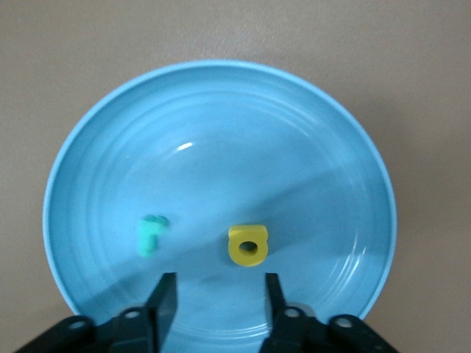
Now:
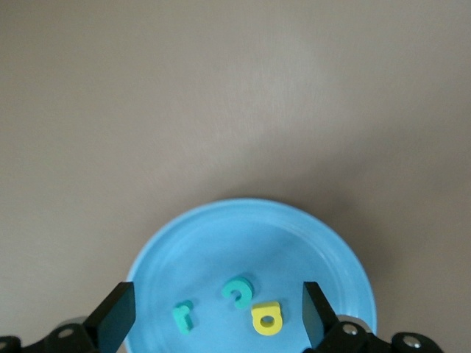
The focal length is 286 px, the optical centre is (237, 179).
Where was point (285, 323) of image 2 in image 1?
[270, 254]
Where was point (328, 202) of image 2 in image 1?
[361, 97]
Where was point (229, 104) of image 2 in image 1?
out of view
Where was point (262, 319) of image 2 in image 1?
[241, 245]
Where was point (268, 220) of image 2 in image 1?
[274, 106]
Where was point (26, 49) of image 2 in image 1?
out of view
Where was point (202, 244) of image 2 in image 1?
[173, 130]
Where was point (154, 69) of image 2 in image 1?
out of view
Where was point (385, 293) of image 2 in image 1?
[404, 230]
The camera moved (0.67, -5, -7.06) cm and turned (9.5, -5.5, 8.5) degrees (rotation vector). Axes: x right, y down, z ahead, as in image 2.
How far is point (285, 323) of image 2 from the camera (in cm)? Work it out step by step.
In image 1: (270, 254)
Lens distortion: small
Without the rotation = (270, 254) rotated by (-9.5, 5.5, -8.5) degrees = (316, 301)
Shift in x = 316 - 285 = 31 px
Pixels from centre = 316 - 237 = 79 px
Depth = (focal length * move right - pixels from centre * move ahead) / shift = (286 * 0.67 - 79 * (-7.06)) / 31 = (191.62 - (-557.74)) / 31 = 749.36 / 31 = 24.2 cm
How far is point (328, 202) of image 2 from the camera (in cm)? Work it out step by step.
In image 1: (361, 97)
Lens distortion: small
Without the rotation = (361, 97) rotated by (-9.5, 5.5, -8.5) degrees = (379, 124)
Shift in y = 124 - 202 = -78 px
Pixels from centre = 124 - 179 = -55 px
Depth = (focal length * move down - pixels from centre * move ahead) / shift = (286 * (-5) - (-55) * (-7.06)) / (-78) = (-1430 - 388.3) / (-78) = -1818.3 / (-78) = 23.3 cm
